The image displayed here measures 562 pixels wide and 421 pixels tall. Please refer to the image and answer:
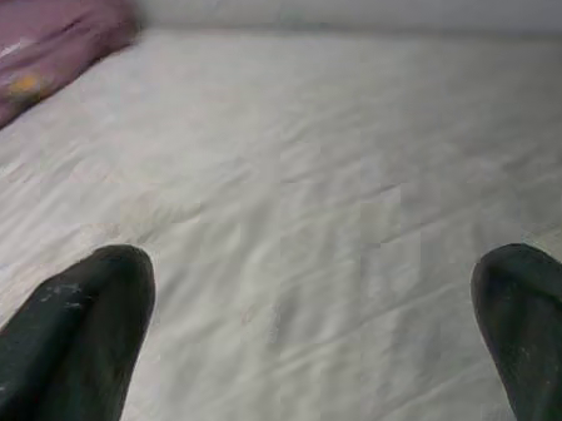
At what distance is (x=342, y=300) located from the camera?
1.907 feet

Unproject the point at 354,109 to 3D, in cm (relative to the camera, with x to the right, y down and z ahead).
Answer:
(13.8, -18.7, 97.2)

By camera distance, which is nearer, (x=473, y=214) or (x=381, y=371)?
(x=381, y=371)

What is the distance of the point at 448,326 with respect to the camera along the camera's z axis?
0.55m

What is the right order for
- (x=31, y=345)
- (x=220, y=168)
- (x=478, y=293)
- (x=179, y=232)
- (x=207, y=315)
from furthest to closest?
(x=220, y=168) > (x=179, y=232) > (x=207, y=315) > (x=478, y=293) > (x=31, y=345)

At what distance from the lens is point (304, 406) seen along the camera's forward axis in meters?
0.47

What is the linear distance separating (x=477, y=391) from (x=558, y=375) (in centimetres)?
45.9

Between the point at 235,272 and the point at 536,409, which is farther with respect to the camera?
the point at 235,272

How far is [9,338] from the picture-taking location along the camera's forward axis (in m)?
0.06

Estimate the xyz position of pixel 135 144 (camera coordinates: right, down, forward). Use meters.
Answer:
(-0.255, -0.114, 0.908)

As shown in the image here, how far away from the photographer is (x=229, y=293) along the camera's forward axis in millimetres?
597

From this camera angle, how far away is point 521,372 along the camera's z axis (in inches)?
3.24

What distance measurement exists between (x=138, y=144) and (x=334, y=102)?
0.38 metres

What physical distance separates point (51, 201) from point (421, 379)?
1.946 feet

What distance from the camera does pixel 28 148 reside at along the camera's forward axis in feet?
3.02

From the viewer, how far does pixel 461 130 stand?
35.04 inches

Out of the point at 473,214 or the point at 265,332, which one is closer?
the point at 265,332

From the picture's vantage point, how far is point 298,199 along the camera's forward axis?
74.7 centimetres

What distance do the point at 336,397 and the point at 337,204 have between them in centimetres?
31.5

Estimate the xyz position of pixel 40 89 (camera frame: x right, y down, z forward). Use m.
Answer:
(-0.501, -0.250, 1.083)

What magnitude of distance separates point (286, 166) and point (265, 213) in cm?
13.0

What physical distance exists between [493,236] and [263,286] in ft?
1.01

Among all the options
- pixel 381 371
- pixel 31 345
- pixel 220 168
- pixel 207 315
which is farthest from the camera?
pixel 220 168
